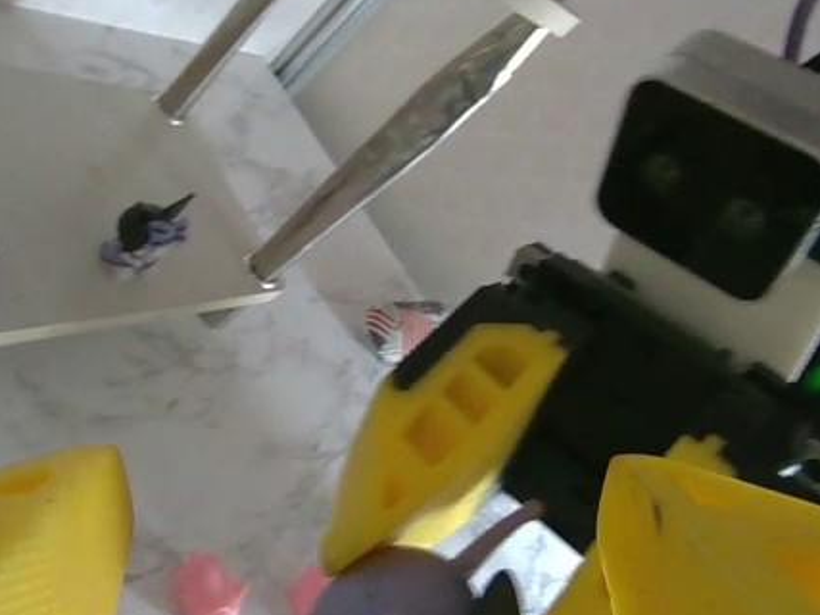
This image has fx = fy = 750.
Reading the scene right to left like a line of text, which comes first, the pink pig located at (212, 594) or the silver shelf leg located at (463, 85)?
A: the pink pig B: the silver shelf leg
B: the silver shelf leg
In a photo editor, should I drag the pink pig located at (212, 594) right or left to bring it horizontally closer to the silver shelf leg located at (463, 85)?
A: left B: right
B: right
